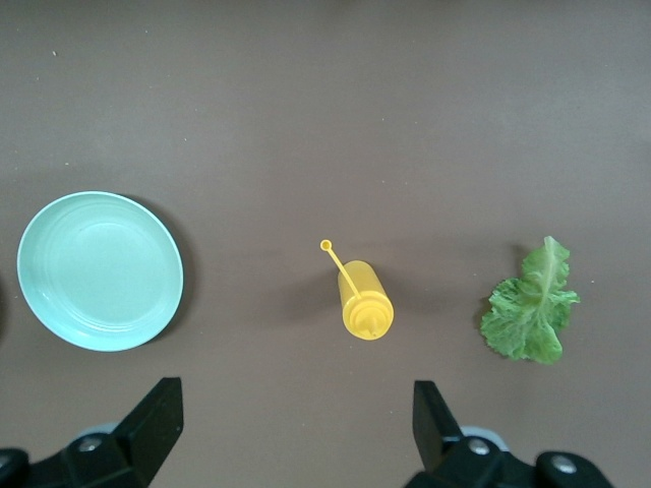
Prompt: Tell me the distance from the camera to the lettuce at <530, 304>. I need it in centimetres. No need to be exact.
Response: The camera depth at the lettuce at <530, 304> is 49 centimetres.

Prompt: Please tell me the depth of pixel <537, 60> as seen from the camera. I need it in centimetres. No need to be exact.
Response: In this image, the depth of pixel <537, 60> is roughly 46 centimetres.

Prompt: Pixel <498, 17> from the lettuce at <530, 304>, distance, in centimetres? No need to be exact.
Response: distance from pixel <498, 17> to the lettuce at <530, 304> is roughly 35 centimetres

